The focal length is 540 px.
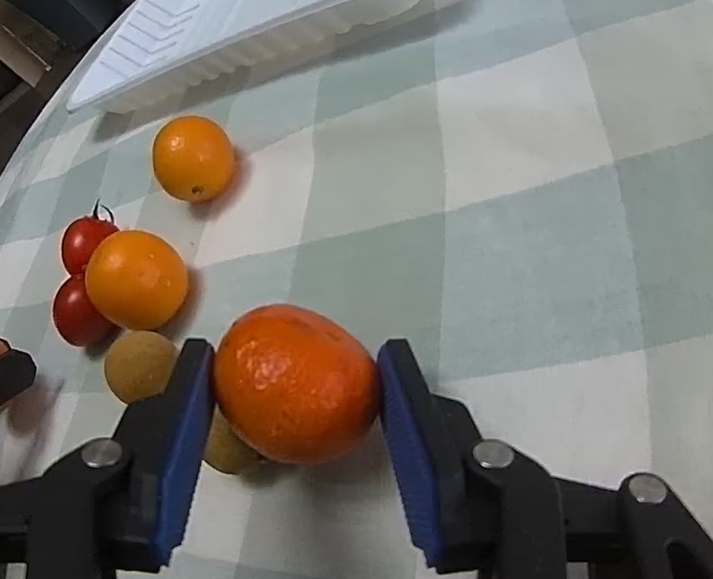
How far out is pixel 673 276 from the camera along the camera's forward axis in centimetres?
11.2

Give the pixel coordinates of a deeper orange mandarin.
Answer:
(294,382)

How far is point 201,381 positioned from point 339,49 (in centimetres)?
18.2

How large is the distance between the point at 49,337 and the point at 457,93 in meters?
0.224

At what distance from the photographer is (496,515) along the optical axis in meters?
0.073

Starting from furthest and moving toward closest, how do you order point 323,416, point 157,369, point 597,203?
point 157,369 > point 597,203 > point 323,416

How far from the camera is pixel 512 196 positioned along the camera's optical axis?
0.478 ft

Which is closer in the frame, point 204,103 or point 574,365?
point 574,365

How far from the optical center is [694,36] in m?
0.133

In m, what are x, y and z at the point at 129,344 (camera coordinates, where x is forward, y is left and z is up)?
(0.165, 0.074, -0.020)

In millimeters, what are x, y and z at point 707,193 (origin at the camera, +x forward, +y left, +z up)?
(114, -91, 21)

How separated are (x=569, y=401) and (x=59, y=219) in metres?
0.310

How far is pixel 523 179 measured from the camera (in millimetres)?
146

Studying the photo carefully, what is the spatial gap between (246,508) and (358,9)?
194 mm

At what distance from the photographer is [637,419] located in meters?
0.103

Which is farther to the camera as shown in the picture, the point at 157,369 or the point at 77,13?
the point at 77,13

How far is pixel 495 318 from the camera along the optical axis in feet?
0.433

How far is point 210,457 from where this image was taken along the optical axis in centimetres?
13.4
